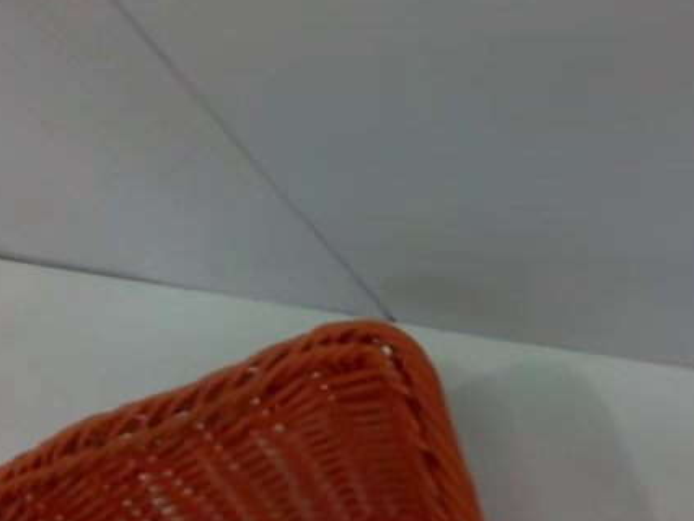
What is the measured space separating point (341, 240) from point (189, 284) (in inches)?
5.88

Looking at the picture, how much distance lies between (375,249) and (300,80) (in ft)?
0.329

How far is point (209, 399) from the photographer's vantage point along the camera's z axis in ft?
1.128

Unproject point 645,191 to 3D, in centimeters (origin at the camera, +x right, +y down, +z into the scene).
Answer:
(8.8, -2.0, 28.5)

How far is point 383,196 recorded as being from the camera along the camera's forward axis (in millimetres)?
356

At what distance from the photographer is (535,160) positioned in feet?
0.969

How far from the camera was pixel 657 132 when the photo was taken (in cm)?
26.1

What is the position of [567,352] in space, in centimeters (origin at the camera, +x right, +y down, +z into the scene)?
(9.0, 3.8, 39.8)

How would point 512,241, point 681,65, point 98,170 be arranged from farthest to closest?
point 98,170
point 512,241
point 681,65

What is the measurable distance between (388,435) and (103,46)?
0.168 metres

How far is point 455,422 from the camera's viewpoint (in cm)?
40.5

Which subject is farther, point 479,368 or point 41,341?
point 41,341

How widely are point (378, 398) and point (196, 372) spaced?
7.40 inches

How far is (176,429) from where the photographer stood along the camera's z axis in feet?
1.139

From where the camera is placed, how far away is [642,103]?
0.832 ft

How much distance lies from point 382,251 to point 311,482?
0.316 ft

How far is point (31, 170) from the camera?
1.610 ft

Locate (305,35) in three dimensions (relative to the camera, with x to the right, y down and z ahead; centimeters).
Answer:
(-1.2, -6.7, 29.5)

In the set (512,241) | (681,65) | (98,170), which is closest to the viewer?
(681,65)

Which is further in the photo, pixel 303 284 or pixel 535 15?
pixel 303 284

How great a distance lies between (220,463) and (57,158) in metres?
0.183

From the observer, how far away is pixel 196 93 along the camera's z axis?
35.4 cm

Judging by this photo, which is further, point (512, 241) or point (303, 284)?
point (303, 284)
